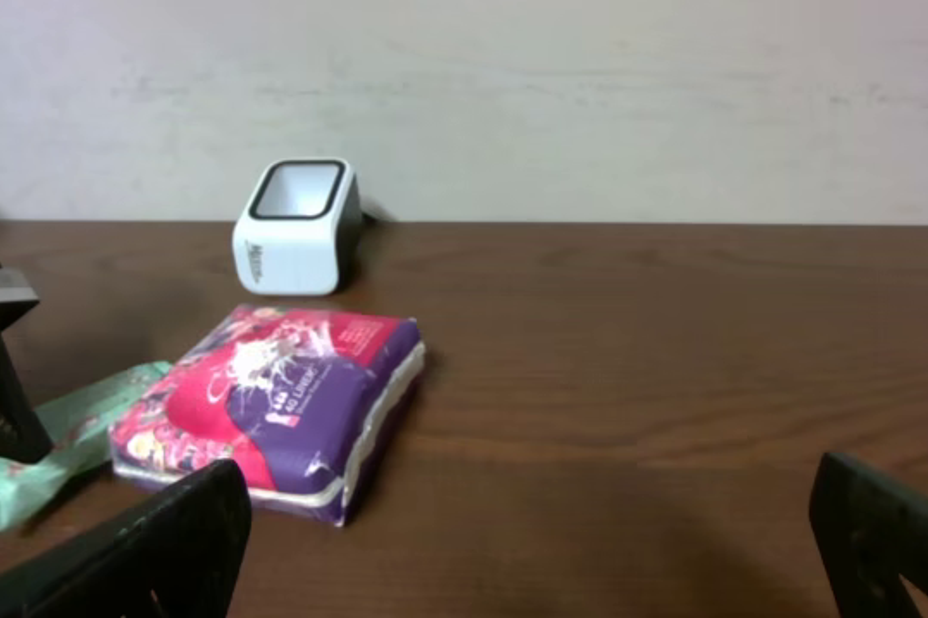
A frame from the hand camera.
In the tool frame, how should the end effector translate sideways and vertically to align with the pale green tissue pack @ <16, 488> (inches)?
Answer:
left by 9.6 / down by 4.7
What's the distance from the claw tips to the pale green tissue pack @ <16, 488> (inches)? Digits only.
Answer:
11.9
